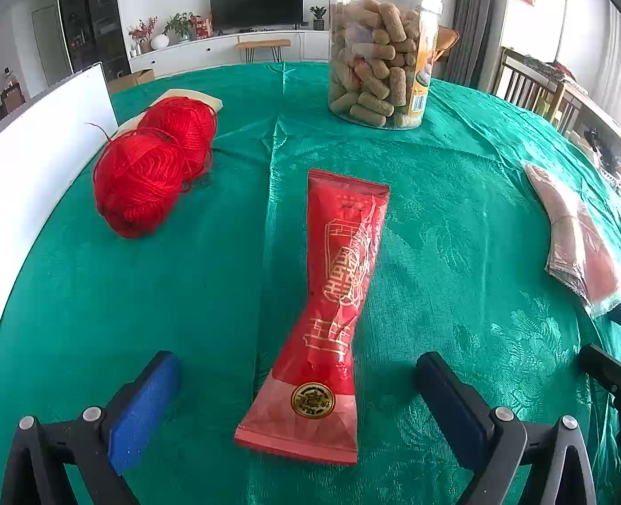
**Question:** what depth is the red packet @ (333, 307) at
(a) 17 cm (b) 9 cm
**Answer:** (b)

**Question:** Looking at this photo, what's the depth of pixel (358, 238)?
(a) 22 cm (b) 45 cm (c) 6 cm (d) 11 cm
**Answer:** (d)

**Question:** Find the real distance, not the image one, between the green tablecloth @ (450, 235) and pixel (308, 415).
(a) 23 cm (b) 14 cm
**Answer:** (b)

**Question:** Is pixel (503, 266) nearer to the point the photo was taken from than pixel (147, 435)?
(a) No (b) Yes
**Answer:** (a)

